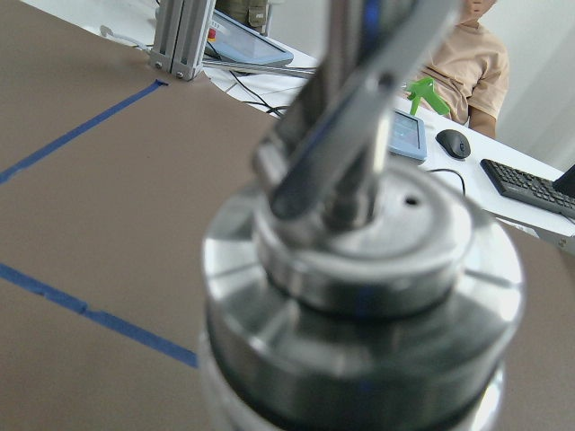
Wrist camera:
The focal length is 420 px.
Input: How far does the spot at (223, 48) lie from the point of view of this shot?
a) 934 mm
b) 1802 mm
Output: a)
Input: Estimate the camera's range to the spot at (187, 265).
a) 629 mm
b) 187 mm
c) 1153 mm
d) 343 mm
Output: d)
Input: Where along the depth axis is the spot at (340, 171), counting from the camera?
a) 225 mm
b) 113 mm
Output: b)
